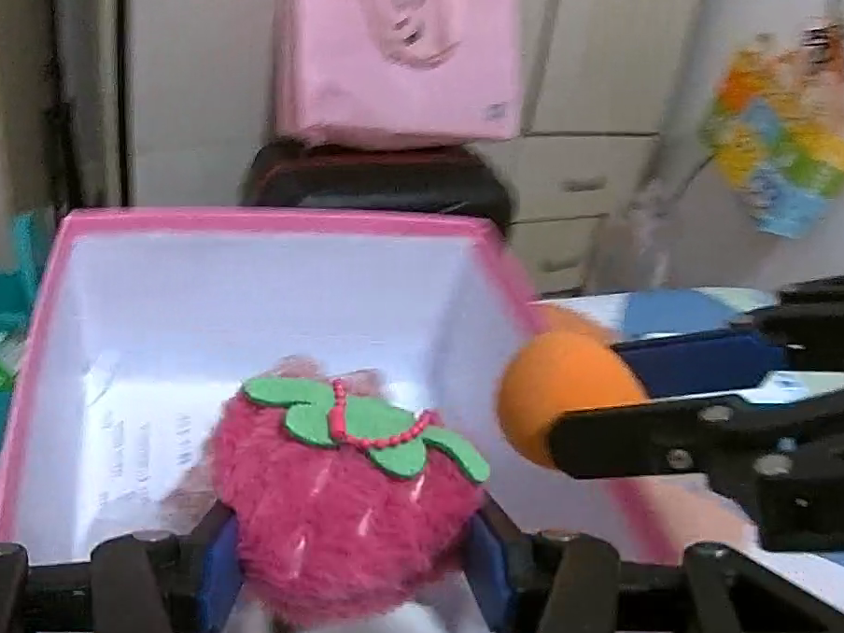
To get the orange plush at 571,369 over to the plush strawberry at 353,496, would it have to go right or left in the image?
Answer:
left
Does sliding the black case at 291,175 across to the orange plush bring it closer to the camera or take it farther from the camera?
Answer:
closer
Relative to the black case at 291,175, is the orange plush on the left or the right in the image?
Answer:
right
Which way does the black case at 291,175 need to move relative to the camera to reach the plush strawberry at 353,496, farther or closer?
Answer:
closer
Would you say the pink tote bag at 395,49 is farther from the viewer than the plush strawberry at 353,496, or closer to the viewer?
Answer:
farther
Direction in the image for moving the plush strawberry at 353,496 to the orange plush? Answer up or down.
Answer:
up
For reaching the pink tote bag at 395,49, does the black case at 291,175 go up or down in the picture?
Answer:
up
